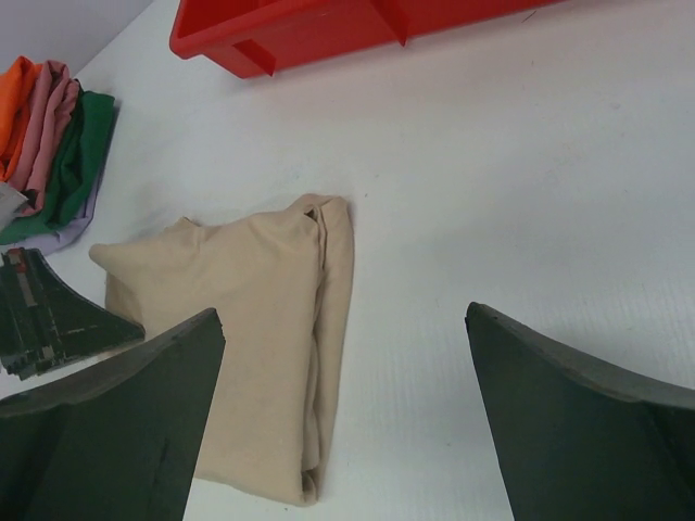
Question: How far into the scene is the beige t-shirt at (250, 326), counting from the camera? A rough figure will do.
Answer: roughly 35 cm

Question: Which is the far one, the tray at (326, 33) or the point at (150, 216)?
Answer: the point at (150, 216)

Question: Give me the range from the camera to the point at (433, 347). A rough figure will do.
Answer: roughly 26 cm

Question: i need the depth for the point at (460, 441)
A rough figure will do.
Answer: roughly 24 cm

